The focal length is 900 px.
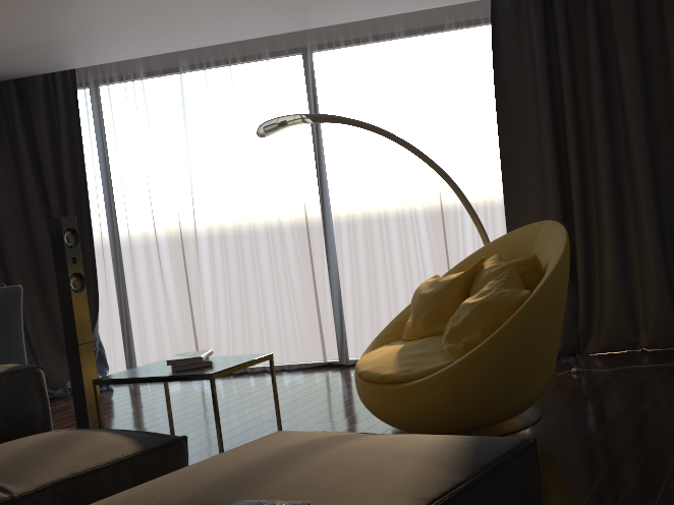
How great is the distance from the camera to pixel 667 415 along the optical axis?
164 inches

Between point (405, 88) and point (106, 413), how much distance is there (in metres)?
3.13

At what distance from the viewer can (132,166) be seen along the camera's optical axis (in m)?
7.70

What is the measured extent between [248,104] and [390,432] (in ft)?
11.4

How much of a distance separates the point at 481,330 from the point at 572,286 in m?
2.26

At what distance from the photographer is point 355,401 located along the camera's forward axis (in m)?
5.63

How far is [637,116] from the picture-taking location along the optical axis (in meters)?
5.71

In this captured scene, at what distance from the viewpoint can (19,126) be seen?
7754mm

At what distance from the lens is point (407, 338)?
4935 mm

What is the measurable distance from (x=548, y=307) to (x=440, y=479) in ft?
5.89

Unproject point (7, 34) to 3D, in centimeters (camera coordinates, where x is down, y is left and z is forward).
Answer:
(-135, 201, 600)

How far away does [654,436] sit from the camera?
3.85 metres

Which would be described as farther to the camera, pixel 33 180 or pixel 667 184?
pixel 33 180

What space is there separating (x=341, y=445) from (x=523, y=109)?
155 inches

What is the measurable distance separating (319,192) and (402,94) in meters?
1.03

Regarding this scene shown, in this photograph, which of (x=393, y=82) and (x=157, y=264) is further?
(x=157, y=264)

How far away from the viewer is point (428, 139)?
669 cm

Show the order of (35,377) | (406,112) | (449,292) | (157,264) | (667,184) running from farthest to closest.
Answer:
(157,264) > (406,112) > (667,184) > (449,292) > (35,377)

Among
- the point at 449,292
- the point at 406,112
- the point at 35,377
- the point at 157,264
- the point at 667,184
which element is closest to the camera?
the point at 35,377

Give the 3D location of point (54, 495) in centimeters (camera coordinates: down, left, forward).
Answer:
(77, 88, 301)

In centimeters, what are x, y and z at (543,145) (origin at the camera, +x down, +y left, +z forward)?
(-73, -139, 597)

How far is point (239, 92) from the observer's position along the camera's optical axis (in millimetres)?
7215
